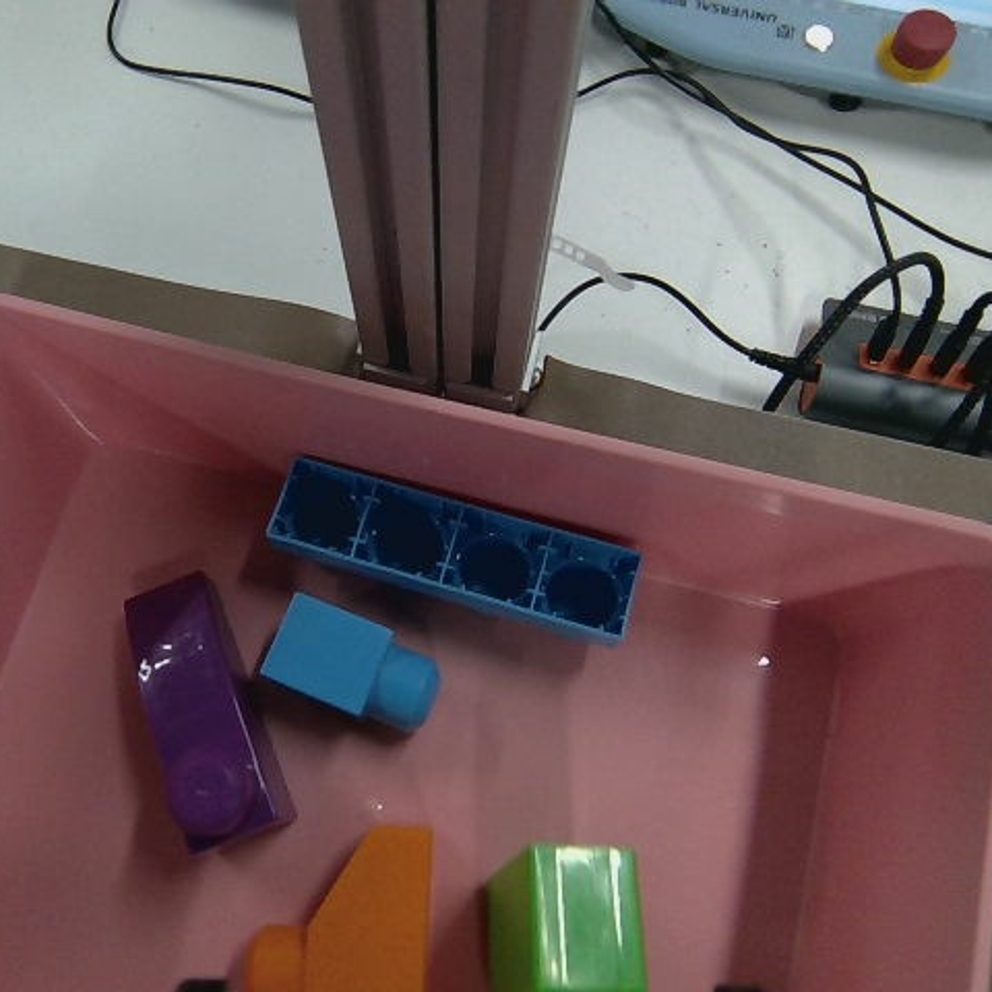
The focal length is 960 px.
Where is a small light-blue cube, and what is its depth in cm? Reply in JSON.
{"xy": [346, 662], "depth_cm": 32.5}
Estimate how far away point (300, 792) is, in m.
0.346
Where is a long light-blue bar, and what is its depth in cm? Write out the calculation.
Position in the image: (455, 579)
Opposite edges: (279, 499), (631, 600)
Size in the image = √((631 − 279)² + (600 − 499)²) = 366 px
Physical size ≈ 12.8 cm
Depth = focal length × physical size ÷ size in the image = 960 × 12.8 ÷ 366 = 33.6 cm
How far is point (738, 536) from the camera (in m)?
0.303
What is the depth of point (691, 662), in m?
0.350
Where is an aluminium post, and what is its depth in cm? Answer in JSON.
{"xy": [439, 187], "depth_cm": 25.2}
